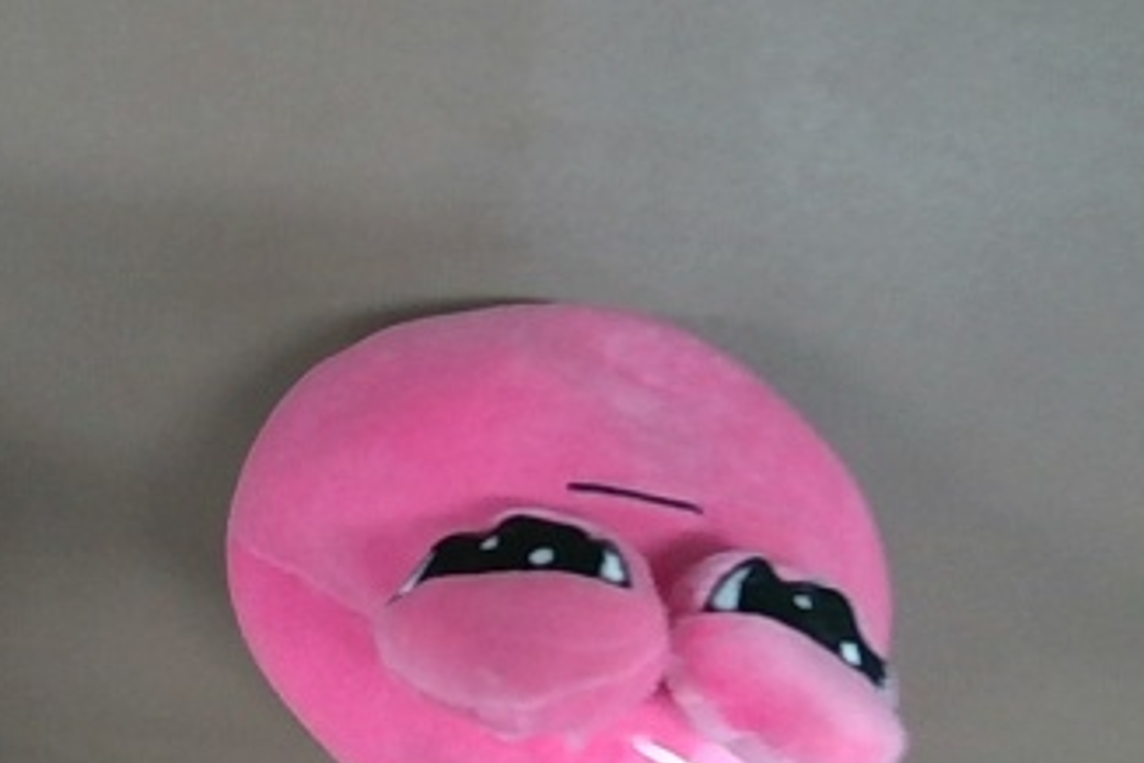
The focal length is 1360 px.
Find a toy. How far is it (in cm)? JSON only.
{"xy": [558, 572], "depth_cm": 27.6}
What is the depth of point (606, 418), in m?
0.339
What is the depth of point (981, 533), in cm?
44.9
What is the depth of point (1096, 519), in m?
0.446
